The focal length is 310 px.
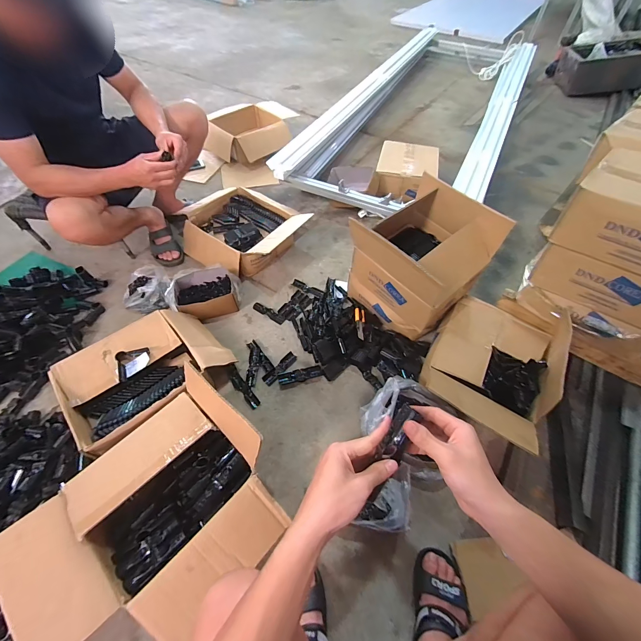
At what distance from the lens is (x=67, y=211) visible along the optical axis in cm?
87.6

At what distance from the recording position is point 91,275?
46.06 inches

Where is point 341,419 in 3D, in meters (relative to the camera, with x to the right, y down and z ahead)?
(0.061, 0.289, 0.909)

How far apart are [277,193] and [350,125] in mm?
579

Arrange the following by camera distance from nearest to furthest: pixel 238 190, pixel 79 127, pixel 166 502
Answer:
1. pixel 166 502
2. pixel 79 127
3. pixel 238 190

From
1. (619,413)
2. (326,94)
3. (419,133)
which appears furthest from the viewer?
(326,94)

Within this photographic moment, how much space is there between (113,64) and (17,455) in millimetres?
1206

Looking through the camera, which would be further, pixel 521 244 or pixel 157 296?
pixel 521 244

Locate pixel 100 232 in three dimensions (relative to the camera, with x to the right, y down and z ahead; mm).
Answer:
(-685, -274, 972)

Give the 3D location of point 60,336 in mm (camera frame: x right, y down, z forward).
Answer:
(-825, 50, 987)

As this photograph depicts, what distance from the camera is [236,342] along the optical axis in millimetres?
1047

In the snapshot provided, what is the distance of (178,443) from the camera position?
2.287 feet

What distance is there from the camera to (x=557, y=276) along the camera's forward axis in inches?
31.57

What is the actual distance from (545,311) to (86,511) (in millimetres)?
1210

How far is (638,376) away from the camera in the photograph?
88.6cm

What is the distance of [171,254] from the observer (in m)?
1.250

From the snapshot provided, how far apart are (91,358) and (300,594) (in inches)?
33.01

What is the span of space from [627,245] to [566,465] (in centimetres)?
56.9

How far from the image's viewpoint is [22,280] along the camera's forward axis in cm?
110.5

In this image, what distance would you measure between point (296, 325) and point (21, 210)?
1074 mm

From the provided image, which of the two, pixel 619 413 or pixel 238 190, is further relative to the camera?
pixel 238 190

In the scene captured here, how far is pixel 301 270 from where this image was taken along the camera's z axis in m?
1.243

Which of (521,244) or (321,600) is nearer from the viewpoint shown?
(321,600)
